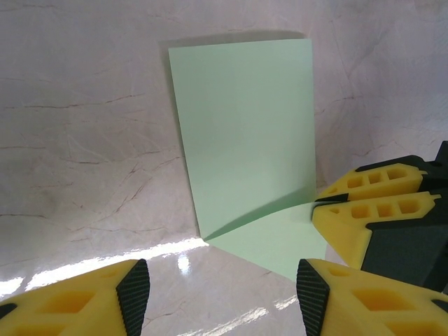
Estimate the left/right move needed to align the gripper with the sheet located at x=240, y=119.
right by 0.011 meters

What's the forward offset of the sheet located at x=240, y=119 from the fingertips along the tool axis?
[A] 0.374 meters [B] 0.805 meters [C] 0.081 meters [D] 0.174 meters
C

